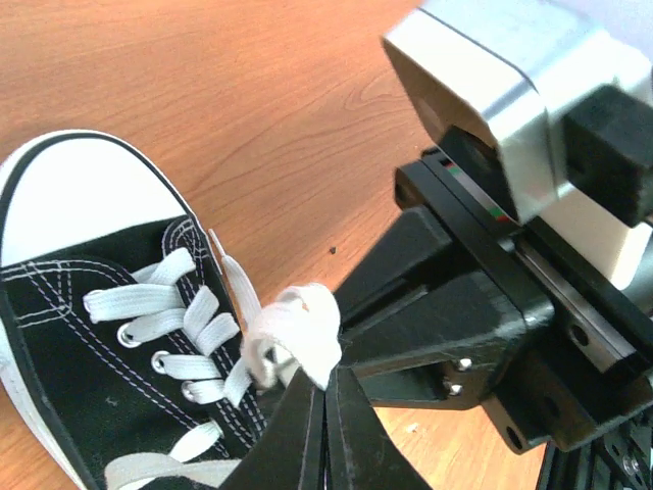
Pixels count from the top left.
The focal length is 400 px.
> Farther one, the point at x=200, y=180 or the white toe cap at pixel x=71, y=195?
point at x=200, y=180
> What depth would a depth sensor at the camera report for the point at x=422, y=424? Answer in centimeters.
25.9
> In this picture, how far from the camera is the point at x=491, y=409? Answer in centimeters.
14.1
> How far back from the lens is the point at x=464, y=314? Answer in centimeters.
10.6
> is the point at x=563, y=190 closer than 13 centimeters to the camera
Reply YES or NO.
YES
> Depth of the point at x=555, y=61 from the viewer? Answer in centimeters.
6.3
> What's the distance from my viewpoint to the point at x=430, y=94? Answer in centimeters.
8.5
